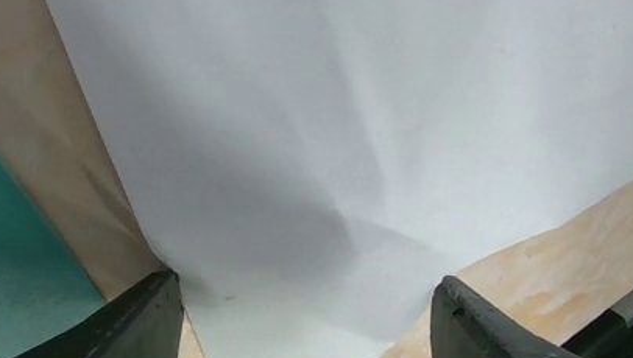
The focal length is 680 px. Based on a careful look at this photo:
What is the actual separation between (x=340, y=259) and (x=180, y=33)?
7.9 cm

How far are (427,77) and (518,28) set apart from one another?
2.7cm

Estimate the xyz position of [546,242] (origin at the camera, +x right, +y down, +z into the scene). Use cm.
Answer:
(7.6, 2.1, 22.5)

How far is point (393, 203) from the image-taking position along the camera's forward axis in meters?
0.175

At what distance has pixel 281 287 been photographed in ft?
0.559

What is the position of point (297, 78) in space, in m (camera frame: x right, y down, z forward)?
(-0.004, -0.021, 0.139)

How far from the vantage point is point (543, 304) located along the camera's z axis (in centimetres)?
24.7

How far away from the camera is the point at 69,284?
0.449ft

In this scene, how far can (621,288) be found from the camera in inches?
10.85

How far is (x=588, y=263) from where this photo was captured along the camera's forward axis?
0.817ft

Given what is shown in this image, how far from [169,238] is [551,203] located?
0.415 ft

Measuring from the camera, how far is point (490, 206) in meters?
0.198

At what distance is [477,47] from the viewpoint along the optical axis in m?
0.161

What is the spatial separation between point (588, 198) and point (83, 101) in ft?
0.555

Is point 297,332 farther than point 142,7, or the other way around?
point 297,332

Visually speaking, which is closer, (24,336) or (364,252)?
(24,336)

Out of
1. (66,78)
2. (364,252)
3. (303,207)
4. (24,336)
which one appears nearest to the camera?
(66,78)

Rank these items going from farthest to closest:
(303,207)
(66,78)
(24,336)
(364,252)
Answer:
1. (364,252)
2. (303,207)
3. (24,336)
4. (66,78)

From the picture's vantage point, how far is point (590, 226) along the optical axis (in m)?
0.235

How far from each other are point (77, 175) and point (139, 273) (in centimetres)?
3.0

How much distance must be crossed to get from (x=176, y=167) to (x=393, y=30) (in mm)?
54

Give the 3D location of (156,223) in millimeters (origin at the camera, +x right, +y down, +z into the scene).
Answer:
(-34, 9, 141)
